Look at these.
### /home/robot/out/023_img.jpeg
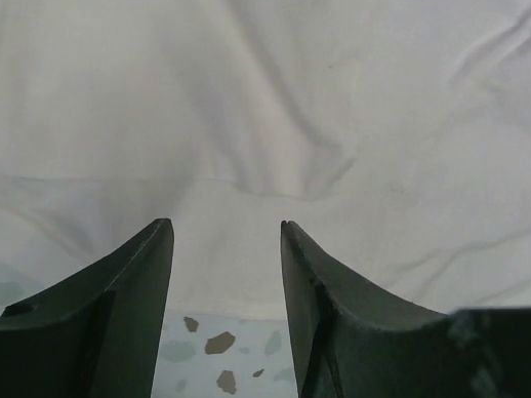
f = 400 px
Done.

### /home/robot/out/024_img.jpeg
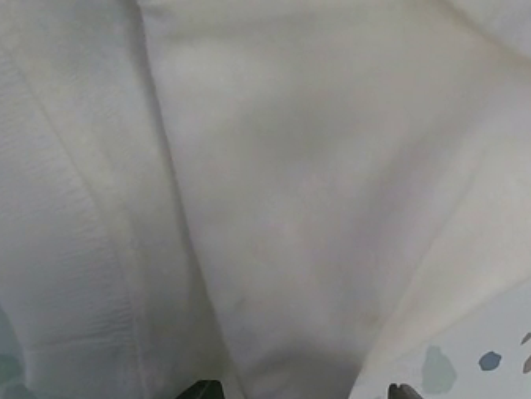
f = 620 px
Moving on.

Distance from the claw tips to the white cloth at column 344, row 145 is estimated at 0.06 m.
